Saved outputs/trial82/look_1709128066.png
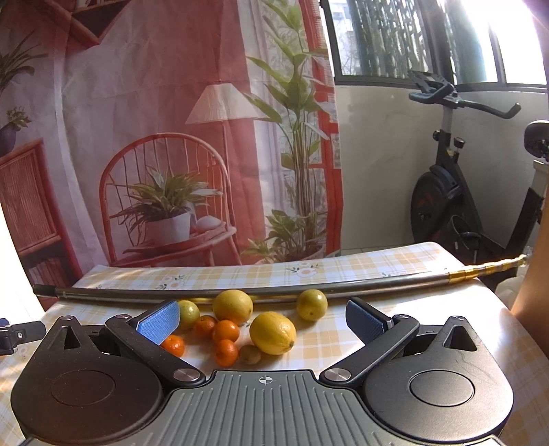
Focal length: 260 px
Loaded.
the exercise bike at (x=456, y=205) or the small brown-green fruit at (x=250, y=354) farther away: the exercise bike
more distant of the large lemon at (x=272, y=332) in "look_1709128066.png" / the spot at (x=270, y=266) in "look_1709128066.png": the spot at (x=270, y=266) in "look_1709128066.png"
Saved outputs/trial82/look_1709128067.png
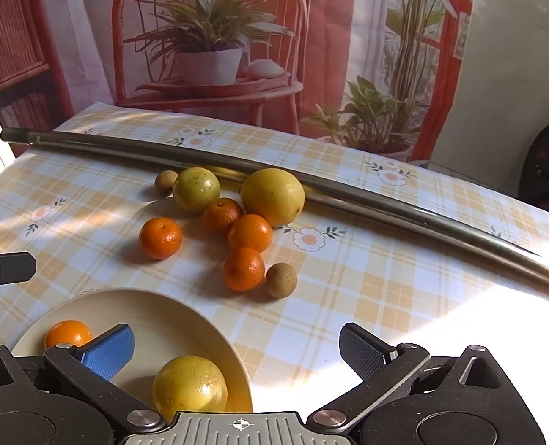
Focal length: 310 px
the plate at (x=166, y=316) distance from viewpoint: 0.216m
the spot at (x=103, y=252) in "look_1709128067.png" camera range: 0.277m
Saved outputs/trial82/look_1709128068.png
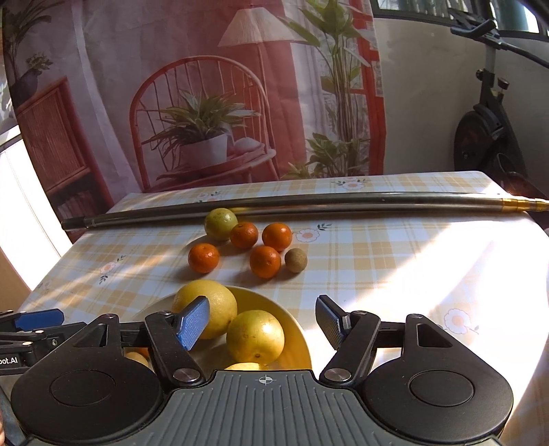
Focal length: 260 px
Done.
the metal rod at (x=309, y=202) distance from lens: 0.366m
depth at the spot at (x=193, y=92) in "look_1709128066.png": 0.645m
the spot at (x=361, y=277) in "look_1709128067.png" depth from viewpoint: 0.274m
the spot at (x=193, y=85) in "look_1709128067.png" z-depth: 0.634m
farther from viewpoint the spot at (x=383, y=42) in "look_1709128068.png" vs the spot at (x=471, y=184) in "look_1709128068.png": the spot at (x=383, y=42) in "look_1709128068.png"
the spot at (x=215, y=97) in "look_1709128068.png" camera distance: 0.635m
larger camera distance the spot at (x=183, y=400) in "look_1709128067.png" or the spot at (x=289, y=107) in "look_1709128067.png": the spot at (x=289, y=107) in "look_1709128067.png"
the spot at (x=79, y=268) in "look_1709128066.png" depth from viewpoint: 0.628m
